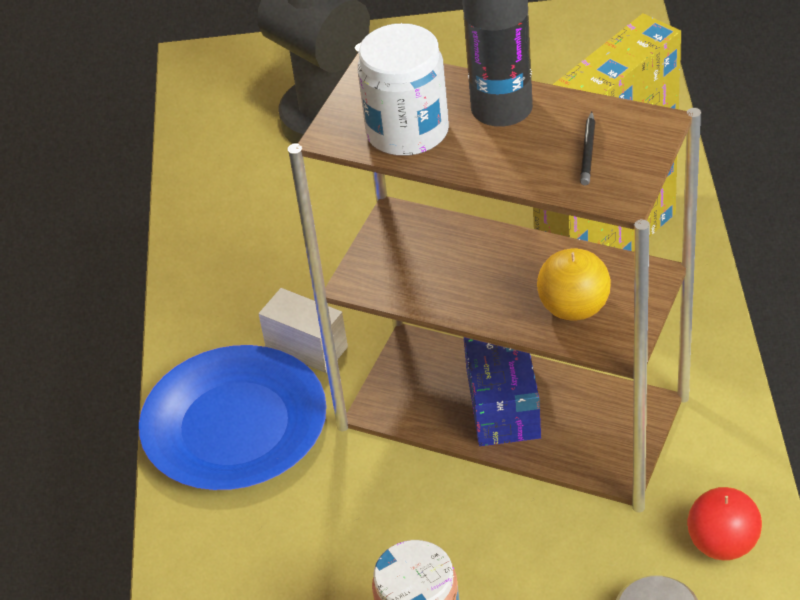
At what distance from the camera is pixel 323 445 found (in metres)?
2.013

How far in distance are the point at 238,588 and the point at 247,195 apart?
607 millimetres

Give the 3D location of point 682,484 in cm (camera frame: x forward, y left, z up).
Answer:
(193.2, -30.2, -19.7)

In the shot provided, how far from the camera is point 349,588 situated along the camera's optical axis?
1876 millimetres

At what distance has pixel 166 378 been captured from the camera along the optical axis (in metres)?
2.080

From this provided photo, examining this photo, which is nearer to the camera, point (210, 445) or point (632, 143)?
point (632, 143)

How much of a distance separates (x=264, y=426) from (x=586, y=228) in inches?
16.92

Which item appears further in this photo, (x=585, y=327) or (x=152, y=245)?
(x=152, y=245)

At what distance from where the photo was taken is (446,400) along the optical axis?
203.1 cm

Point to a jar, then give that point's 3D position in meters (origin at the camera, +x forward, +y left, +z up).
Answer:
(402, 89), at (1.645, -0.002, 0.192)

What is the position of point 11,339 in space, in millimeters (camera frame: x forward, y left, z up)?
(3140, 675, -69)

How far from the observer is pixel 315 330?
2.053 meters

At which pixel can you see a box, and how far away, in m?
(502, 393), 1.939 m

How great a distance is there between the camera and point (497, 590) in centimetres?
185.9

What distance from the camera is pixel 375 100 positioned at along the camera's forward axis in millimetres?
1663

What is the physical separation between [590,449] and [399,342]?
27.2 cm

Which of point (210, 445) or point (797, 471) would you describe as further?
point (797, 471)

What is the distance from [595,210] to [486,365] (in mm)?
377

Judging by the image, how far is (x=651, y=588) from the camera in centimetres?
180.2
